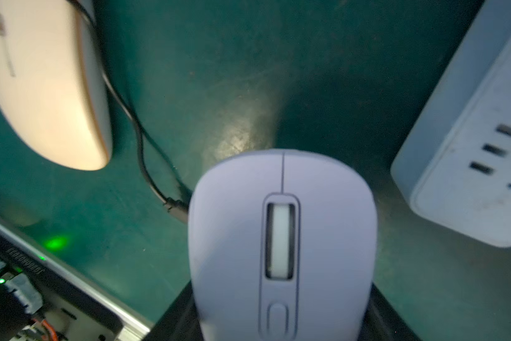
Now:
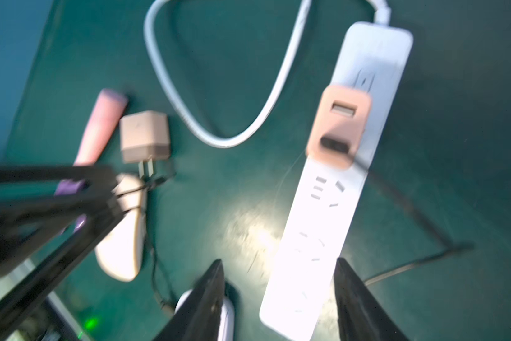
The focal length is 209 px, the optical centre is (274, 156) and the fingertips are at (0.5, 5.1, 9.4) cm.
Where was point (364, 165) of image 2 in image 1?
out of view
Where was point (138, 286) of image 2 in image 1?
[116, 181]
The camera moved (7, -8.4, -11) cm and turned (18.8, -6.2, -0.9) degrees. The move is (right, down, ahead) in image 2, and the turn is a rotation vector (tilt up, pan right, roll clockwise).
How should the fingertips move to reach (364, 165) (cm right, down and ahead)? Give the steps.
Same point in image 1: out of view, so can't triangulate
Depth ≈ 14.8 cm
Right of the camera = (x - centre x) · depth / focal length = (364 - 274) · 14.8 / 209 = 6.4 cm
Down from the camera = (y - centre y) · depth / focal length = (165 - 156) · 14.8 / 209 = 0.6 cm
From the fingertips = (right, down, depth) - fingertips = (6.4, 0.6, 14.8) - (0.5, 5.1, 9.4) = (5.9, -4.5, 5.4) cm
Is that point where the fingertips would close? no
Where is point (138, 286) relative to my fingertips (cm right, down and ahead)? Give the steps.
Same point in image 1: (116, 181)
Lens distortion: small, but non-square pixels can throw off triangulation
Depth ≈ 24.7 cm
Right of the camera ≈ -16.1 cm
Down from the camera ≈ 14.4 cm
From the fingertips = (right, down, depth) - fingertips = (-16.1, 14.4, 24.7) - (0.5, 5.1, 9.4) = (-16.6, 9.3, 15.3) cm
Is that point where the fingertips would close? no
